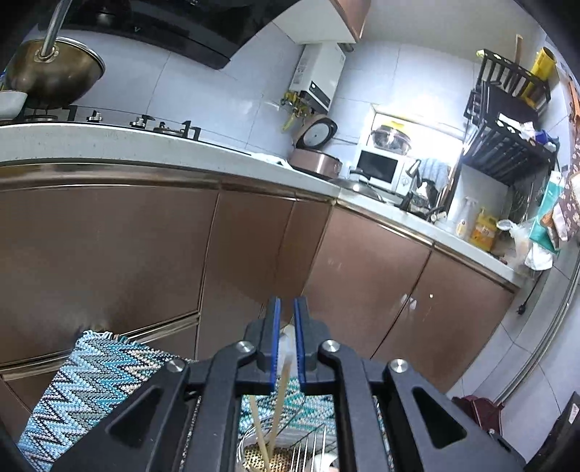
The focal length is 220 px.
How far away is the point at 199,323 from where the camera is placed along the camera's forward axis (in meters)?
0.523

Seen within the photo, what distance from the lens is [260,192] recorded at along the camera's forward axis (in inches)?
20.21

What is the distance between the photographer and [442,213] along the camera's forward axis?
105.8cm

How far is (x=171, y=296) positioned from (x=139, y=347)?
5.67 inches

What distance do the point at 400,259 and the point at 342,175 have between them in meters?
0.819

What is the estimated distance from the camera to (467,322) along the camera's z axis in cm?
63.0

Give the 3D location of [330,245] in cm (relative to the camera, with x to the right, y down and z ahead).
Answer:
(18.3, 0.5, 93.8)

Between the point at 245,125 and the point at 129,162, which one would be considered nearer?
the point at 129,162

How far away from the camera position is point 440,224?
110.9 centimetres

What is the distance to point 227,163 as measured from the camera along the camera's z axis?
0.389m

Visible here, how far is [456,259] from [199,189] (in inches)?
33.65

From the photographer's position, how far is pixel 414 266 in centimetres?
75.0

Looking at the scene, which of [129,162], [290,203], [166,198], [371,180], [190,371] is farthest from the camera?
[371,180]

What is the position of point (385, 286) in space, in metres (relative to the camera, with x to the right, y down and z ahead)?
(0.395, 0.169, 0.821)

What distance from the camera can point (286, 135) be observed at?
1.304 metres

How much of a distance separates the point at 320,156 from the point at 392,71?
94.0 cm

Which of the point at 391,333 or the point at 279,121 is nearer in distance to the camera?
the point at 391,333

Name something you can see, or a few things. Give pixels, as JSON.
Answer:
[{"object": "zigzag-patterned mat", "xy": [91, 381]}, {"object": "clear glass cup", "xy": [250, 450]}, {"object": "pale wooden chopstick", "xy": [281, 392]}, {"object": "metal fork", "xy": [303, 454]}]
